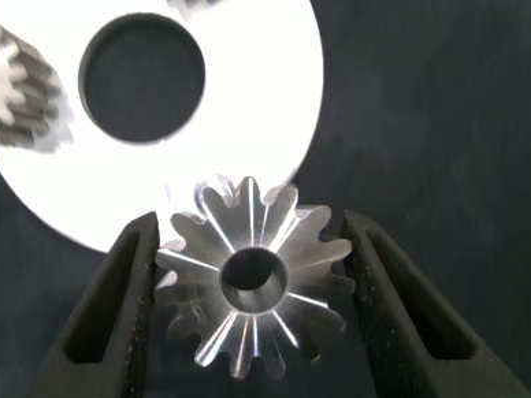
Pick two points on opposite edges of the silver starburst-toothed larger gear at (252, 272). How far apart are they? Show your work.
Physical size: about 4.4 cm
Endpoints: (243, 376), (259, 195)
Apparent size = sqrt((259 - 243)^2 + (376 - 195)^2) = 182 px
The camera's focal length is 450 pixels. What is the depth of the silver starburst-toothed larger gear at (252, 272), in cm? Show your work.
Distance from the camera = focal length * physical size / apparent size = 450 * 4.4 / 182 = 10.9 cm
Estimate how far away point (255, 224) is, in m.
0.11
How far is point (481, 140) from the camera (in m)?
0.17
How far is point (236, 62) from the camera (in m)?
0.17
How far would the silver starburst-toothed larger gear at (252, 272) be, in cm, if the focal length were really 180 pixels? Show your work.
Distance from the camera = focal length * physical size / apparent size = 180 * 4.4 / 182 = 4.4 cm
